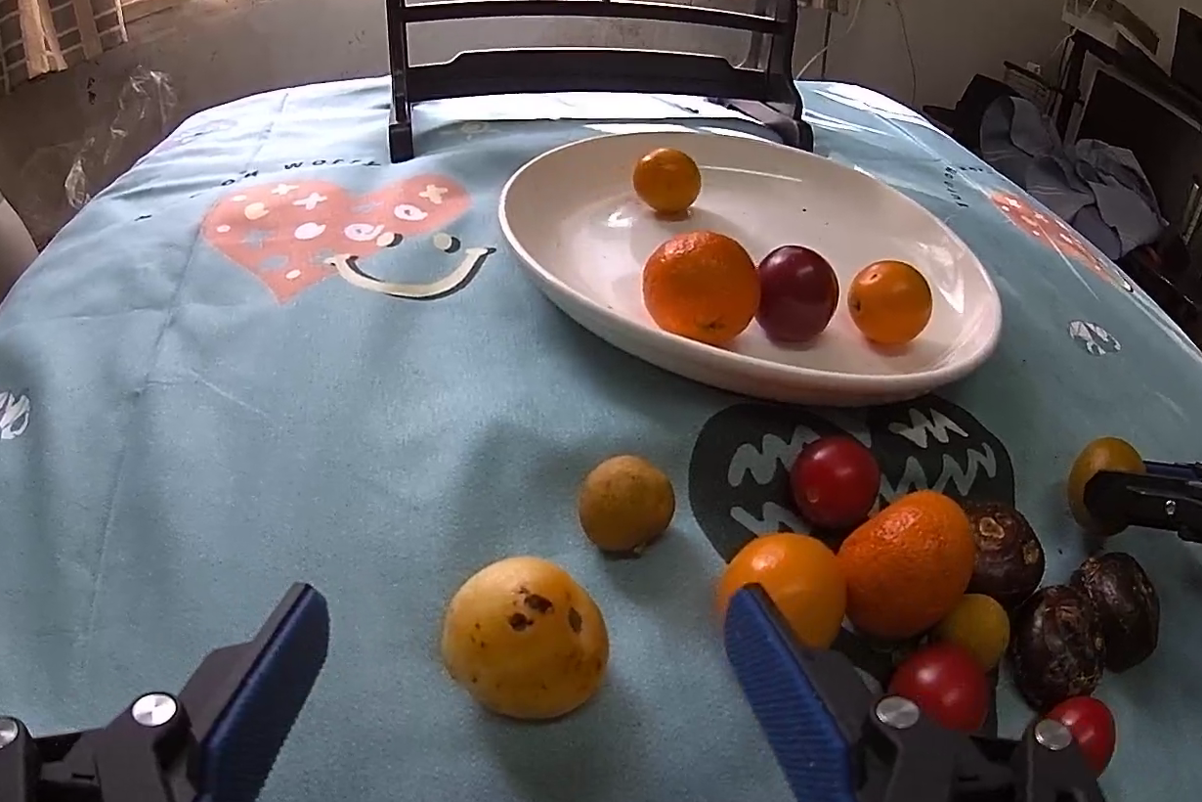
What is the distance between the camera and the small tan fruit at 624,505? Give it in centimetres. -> 16.3 cm
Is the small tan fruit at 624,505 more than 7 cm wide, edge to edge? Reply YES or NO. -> NO
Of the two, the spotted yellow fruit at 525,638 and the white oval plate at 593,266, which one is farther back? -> the white oval plate
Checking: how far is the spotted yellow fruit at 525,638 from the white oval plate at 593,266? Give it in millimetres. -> 199 mm
